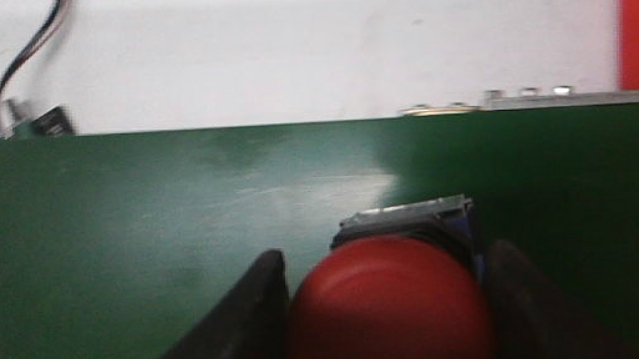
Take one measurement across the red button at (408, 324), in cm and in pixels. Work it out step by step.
Physical size: about 3.3 cm
Opposite edges: (287, 344), (488, 312)
Apparent size = sqrt((488 - 287)^2 + (344 - 312)^2) = 204 px
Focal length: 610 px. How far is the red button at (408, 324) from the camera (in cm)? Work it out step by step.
Depth = focal length * physical size / apparent size = 610 * 3.3 / 204 = 9.9 cm
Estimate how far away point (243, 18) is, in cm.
33.4
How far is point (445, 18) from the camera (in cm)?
32.5
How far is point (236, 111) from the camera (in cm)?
32.9
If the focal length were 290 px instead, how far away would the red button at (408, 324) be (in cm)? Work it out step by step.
Depth = focal length * physical size / apparent size = 290 * 3.3 / 204 = 4.7 cm
